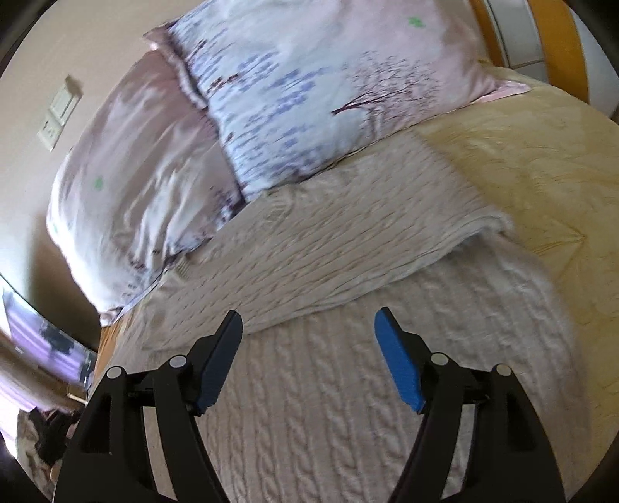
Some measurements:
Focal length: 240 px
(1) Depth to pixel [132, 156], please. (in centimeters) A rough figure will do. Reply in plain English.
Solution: The depth at pixel [132, 156] is 27 cm.
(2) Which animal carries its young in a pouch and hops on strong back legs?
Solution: A kangaroo carries its young in a pouch and hops on strong back legs.
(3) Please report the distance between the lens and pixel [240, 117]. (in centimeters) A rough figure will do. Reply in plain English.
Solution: Pixel [240, 117] has a depth from the camera of 26 cm.
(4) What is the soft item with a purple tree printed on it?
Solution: It is a pillow.
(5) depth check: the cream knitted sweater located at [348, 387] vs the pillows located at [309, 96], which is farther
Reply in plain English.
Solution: Between the cream knitted sweater located at [348, 387] and the pillows located at [309, 96], the object deeper in the scene is the pillows.
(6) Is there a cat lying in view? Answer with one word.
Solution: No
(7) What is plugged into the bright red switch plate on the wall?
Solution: The switch plate is white, not red, and nothing is plugged into it.
